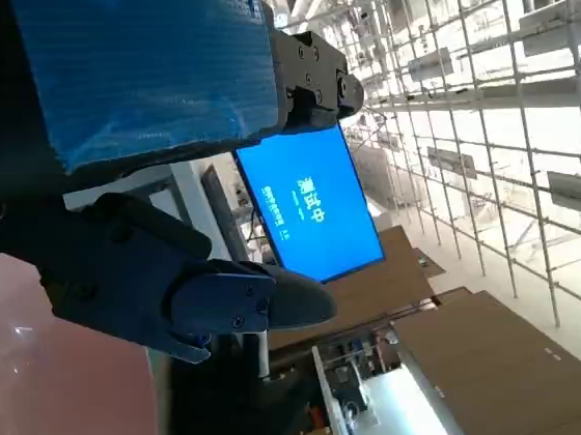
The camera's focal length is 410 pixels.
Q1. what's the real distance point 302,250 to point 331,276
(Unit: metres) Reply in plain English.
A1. Point 302,250 and point 331,276 are 0.15m apart.

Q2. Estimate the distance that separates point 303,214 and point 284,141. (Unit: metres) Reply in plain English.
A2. In the real scene, point 303,214 and point 284,141 are separated by 0.26m, point to point.

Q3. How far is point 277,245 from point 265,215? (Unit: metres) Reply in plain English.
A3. Taking depth into account, point 277,245 and point 265,215 are 0.12m apart.

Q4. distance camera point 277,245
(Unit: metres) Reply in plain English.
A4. The distance from the camera to point 277,245 is 1.43m.

